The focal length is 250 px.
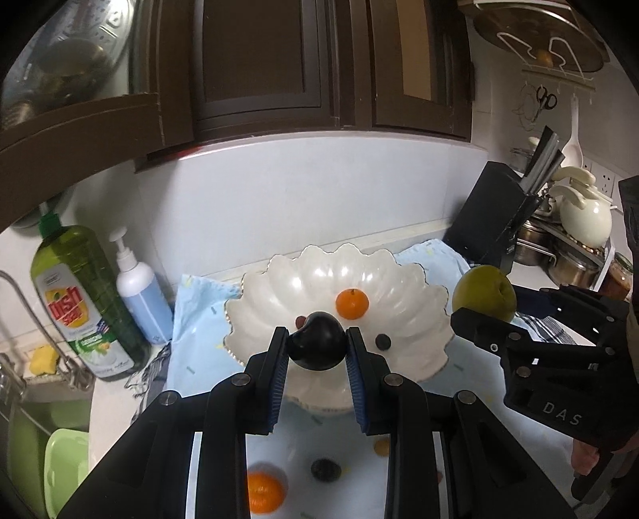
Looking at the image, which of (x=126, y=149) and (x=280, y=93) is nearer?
(x=126, y=149)

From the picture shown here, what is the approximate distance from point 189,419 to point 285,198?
0.337m

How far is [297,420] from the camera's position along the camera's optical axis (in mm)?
229

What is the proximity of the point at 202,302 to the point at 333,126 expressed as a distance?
1.259 feet

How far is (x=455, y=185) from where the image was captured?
49.6cm

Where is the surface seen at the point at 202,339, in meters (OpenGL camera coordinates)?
(-0.169, -0.100, -0.325)

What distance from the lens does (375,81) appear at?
14.20 inches

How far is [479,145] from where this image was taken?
513mm

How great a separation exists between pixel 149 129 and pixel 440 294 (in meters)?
0.412

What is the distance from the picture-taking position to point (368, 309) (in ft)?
1.181

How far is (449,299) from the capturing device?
0.378 m

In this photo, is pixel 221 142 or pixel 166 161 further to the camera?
pixel 221 142

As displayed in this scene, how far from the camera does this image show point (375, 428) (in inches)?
2.45

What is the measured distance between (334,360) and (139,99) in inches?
11.90

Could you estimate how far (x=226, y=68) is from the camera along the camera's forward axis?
321 millimetres

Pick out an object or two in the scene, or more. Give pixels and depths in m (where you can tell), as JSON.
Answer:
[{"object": "dark plum", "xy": [318, 341], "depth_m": 0.107}, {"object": "dish soap bottle", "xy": [76, 304]}, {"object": "small red fruit", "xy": [300, 320]}, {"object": "dark fruit", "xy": [326, 469], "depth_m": 0.167}, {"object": "white scalloped bowl", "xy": [419, 315], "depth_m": 0.311}, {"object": "small dark berry", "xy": [382, 342], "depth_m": 0.294}]

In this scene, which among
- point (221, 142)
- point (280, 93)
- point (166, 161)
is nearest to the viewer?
point (166, 161)

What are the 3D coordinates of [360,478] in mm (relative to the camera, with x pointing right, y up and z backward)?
(43, -199, -170)
